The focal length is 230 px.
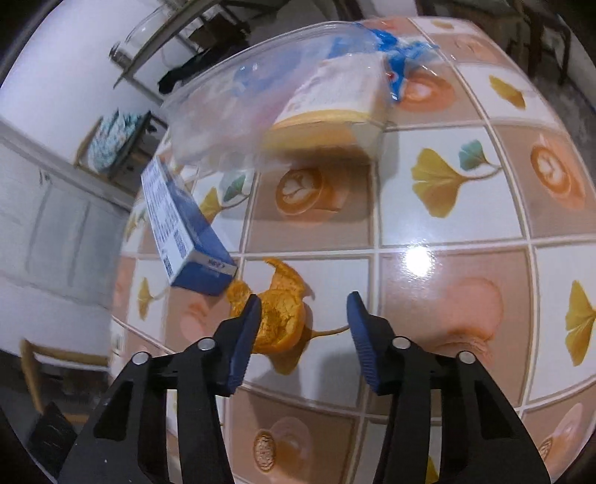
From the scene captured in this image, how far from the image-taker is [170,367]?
2.55 inches

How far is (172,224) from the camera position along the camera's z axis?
0.457 ft

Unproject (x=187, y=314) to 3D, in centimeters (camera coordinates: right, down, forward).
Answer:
(-9.8, 5.8, 16.9)

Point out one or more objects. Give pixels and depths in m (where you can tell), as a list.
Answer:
- orange peel (279,316): 0.122 m
- container (230,93)

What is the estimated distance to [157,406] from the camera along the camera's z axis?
50 mm

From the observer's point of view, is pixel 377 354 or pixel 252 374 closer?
pixel 377 354

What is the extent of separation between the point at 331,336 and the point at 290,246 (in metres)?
0.061

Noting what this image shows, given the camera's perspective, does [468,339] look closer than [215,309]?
Yes

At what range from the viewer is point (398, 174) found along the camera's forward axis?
13.0 centimetres

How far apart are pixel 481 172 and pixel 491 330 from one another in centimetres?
9.2

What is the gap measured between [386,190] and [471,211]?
5.4cm

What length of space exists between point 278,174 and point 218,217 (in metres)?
0.064

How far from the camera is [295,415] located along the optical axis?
108 mm

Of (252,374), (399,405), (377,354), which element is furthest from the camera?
(252,374)

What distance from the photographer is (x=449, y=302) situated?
9.6 cm

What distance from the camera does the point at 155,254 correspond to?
219mm

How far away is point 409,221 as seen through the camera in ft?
0.390

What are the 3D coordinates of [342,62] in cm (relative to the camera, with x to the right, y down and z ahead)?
(2.9, -13.5, 12.9)
